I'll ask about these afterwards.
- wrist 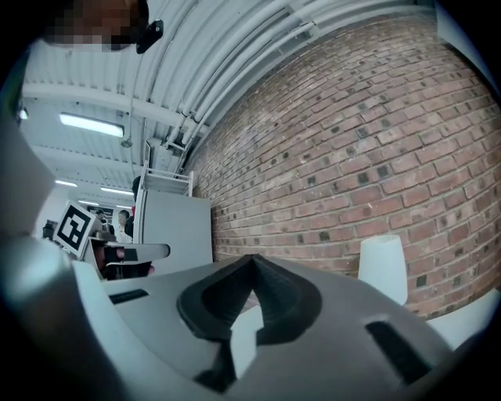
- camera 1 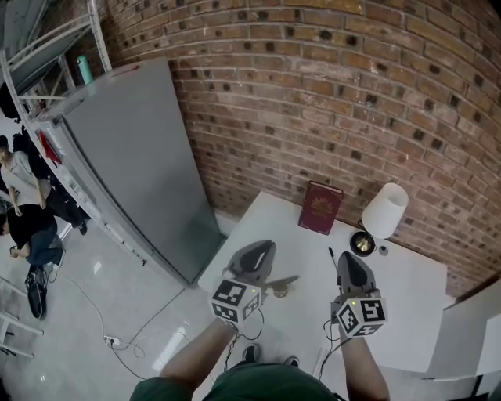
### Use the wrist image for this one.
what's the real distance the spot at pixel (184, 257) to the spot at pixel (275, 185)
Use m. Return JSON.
{"estimate_m": 0.760}

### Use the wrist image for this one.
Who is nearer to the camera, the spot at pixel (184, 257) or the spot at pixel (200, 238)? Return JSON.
{"estimate": "spot at pixel (184, 257)"}

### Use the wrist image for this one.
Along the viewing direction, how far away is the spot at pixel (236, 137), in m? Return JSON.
{"estimate_m": 0.951}

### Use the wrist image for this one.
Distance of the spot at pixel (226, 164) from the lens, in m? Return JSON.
{"estimate_m": 1.005}

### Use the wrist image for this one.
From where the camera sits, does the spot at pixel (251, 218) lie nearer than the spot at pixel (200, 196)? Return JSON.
{"estimate": true}

